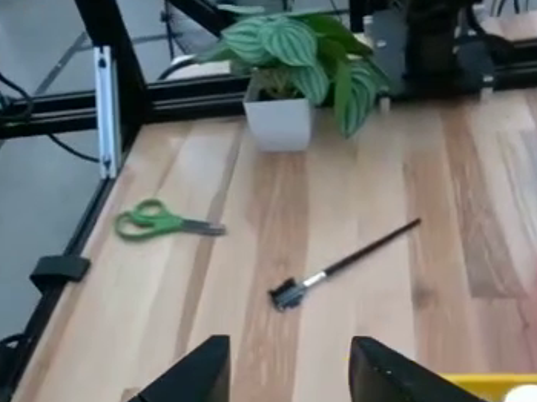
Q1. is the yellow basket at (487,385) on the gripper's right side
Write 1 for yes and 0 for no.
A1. 1

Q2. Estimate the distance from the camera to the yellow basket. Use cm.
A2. 28.2

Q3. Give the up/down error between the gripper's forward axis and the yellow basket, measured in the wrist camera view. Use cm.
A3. down 10.5

